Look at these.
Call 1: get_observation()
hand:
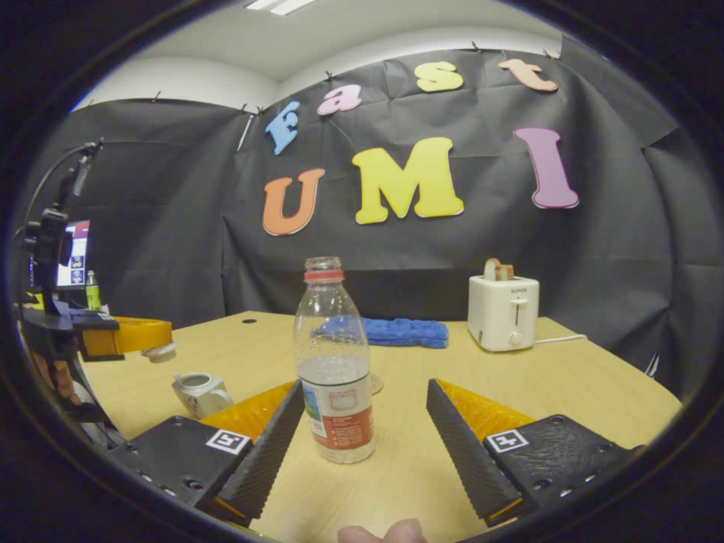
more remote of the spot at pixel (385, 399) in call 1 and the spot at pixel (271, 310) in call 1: the spot at pixel (271, 310) in call 1
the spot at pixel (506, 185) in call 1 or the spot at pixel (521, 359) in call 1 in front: the spot at pixel (521, 359) in call 1
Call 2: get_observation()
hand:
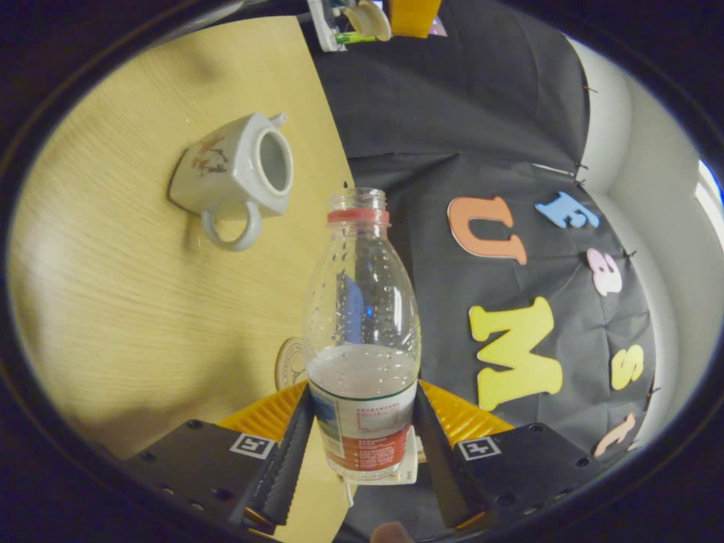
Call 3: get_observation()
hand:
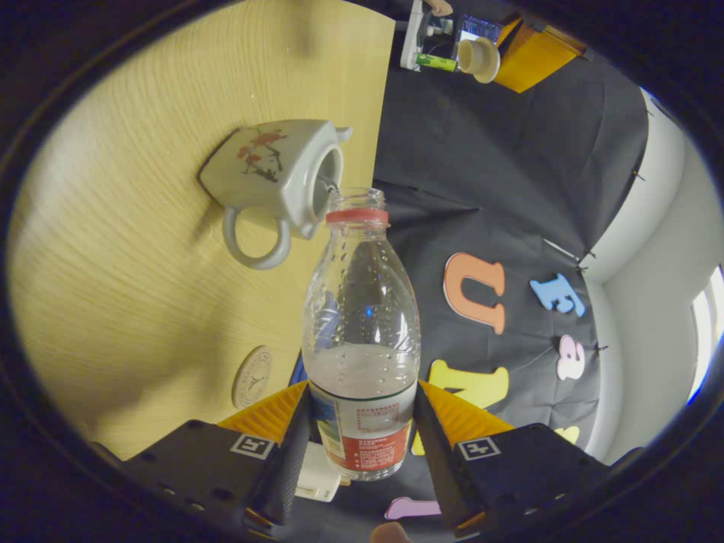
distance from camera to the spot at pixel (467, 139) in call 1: 0.634 m
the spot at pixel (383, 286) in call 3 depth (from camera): 0.105 m
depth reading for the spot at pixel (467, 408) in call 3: 0.092 m
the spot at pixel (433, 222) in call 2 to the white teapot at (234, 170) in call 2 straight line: 0.831 m
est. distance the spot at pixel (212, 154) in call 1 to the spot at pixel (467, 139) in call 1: 1.398 m
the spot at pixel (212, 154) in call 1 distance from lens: 1.117 m
